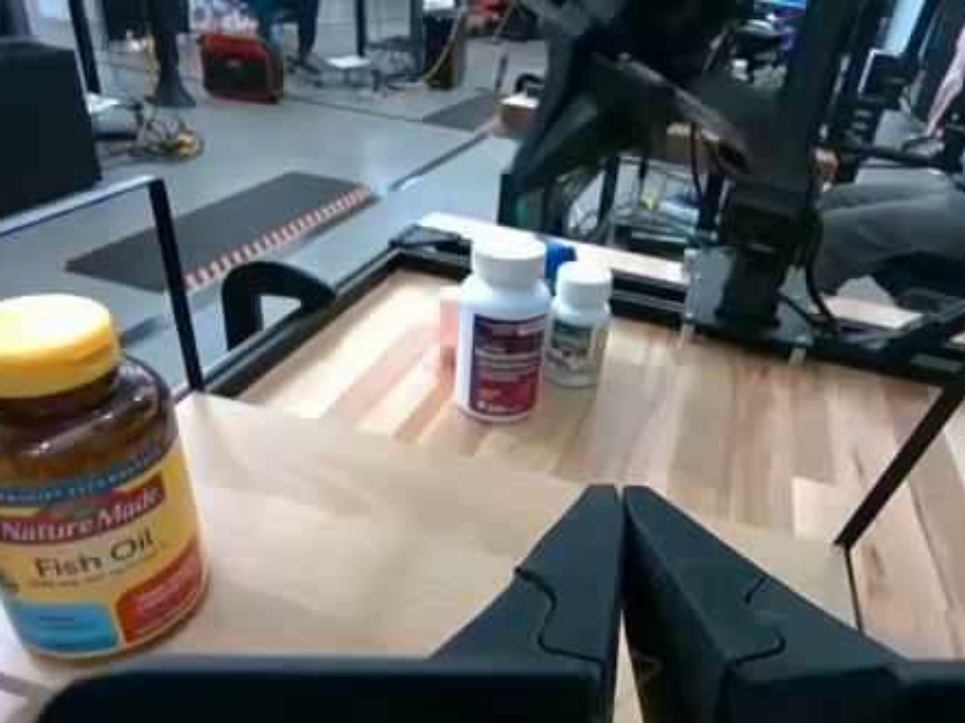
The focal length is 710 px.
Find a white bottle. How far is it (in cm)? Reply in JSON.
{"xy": [506, 297], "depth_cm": 47.7}
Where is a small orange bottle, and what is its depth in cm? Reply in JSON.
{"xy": [55, 432], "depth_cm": 23.1}
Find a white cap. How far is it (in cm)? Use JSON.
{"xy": [506, 253], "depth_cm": 47.0}
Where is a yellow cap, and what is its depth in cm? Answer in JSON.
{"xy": [31, 345], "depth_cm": 22.3}
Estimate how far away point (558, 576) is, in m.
0.074
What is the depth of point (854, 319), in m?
0.738
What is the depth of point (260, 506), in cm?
36.3
